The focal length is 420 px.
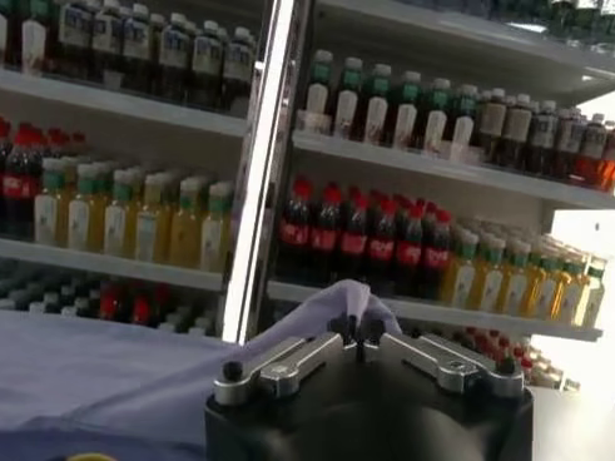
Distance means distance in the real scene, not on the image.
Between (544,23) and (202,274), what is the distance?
3.439 ft

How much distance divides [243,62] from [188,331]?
0.67 metres

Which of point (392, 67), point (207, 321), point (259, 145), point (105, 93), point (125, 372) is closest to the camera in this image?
point (125, 372)

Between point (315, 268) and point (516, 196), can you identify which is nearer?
point (315, 268)

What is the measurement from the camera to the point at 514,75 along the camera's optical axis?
1.19 metres

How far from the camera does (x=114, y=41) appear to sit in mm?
971

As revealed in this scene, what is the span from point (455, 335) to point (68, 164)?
43.64 inches

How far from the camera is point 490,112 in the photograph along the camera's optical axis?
1.00 metres

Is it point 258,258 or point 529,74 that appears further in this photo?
point 529,74

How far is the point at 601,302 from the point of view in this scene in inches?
40.01

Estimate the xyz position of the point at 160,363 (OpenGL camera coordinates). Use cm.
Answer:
(-13.6, -12.5, -40.0)

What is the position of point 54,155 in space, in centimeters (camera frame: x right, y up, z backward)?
(-59.8, 17.7, -104.3)

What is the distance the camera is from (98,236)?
100.1cm

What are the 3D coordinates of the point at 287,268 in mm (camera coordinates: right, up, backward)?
(-46, -93, -1013)

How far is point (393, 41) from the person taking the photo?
1.13m

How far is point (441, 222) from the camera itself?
99.8 centimetres

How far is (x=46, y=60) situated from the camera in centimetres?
97.8

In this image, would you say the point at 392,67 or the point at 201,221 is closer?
the point at 201,221

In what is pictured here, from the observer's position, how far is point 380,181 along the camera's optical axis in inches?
51.69

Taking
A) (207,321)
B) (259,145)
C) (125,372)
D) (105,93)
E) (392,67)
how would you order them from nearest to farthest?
(125,372)
(259,145)
(105,93)
(207,321)
(392,67)

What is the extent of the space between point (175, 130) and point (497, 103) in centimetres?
91.5

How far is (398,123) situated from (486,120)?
22.6 cm

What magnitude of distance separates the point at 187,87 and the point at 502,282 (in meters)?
0.91
